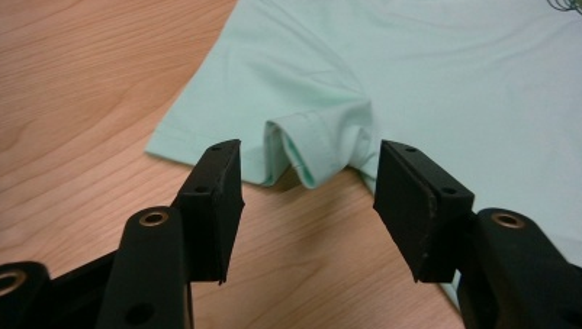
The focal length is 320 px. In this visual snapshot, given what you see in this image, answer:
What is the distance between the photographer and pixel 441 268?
0.078m

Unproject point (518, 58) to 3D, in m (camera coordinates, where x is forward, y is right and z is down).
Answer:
(0.201, 0.144, -0.067)

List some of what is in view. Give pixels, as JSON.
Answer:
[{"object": "rumpled sleeve hem", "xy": [306, 154]}]

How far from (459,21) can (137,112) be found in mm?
216

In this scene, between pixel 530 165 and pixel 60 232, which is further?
pixel 530 165

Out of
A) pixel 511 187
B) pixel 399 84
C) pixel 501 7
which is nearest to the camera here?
pixel 511 187

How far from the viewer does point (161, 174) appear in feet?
0.493

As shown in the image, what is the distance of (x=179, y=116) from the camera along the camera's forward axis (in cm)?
16.7

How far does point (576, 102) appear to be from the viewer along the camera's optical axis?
185mm

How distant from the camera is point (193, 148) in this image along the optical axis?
0.158 meters

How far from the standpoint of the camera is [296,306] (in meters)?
0.124

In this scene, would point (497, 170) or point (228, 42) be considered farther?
point (228, 42)

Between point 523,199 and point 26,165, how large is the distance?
24.1cm

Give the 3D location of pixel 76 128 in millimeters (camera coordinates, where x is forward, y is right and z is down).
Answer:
(161, -113, -19)

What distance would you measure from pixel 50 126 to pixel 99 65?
46 millimetres

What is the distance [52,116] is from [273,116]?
4.65 inches

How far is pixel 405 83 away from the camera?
186 millimetres

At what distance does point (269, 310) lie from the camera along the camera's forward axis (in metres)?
0.123
